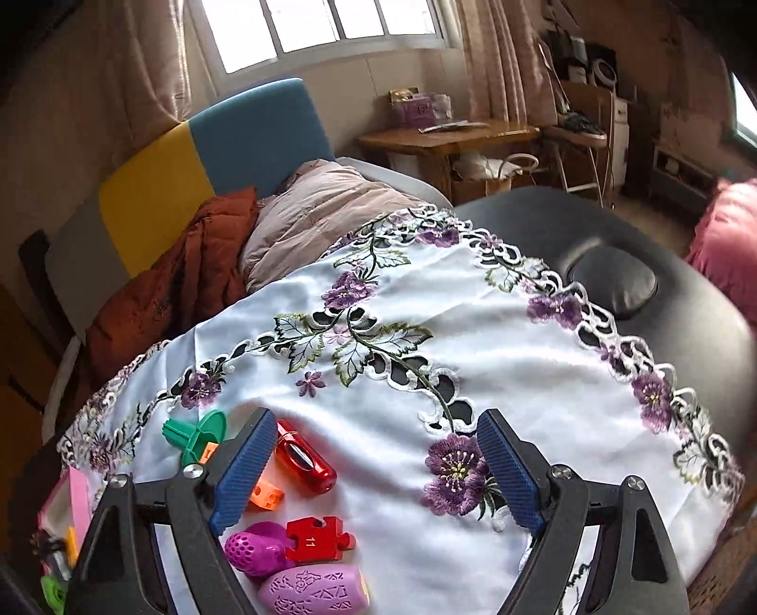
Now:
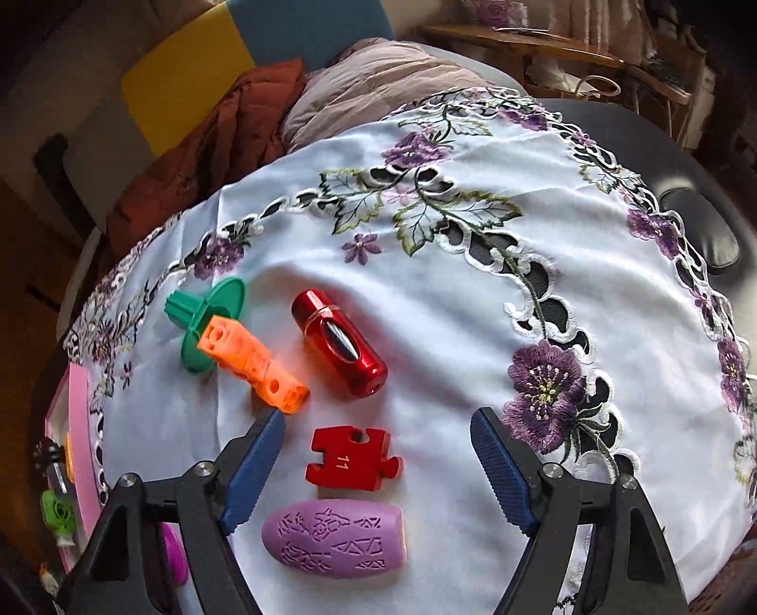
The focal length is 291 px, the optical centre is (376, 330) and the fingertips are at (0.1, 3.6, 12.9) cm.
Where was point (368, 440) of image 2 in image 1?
[325, 525]
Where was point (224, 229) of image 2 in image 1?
[202, 366]
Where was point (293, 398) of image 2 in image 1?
[271, 498]
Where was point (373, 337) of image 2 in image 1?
[324, 451]
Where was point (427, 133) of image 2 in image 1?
[357, 271]
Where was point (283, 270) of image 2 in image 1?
[253, 405]
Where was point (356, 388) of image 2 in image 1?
[315, 486]
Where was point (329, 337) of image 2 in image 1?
[292, 454]
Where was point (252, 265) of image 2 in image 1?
[228, 399]
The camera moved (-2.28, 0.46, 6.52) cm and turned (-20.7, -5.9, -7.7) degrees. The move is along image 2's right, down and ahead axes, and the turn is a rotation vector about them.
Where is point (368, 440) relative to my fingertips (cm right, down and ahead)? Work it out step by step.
In image 1: (325, 525)
Lens distortion: too large to triangulate
Depth ≈ 14.2 cm
Right of the camera ≈ -0.5 cm
Down from the camera ≈ 5.7 cm
Offset = (right, down, depth) - fingertips = (-0.5, 5.7, 14.2) - (0.1, 3.6, 12.9) = (-0.6, 2.1, 1.3) cm
Between the fingers? no
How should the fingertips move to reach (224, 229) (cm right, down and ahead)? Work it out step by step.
In image 1: (202, 366)
Lens distortion: too large to triangulate
Depth ≈ 24.8 cm
Right of the camera ≈ -15.1 cm
Down from the camera ≈ -10.1 cm
Offset = (right, down, depth) - fingertips = (-15.1, -10.1, 24.8) - (0.1, 3.6, 12.9) = (-15.2, -13.7, 11.9) cm
Between the fingers? no
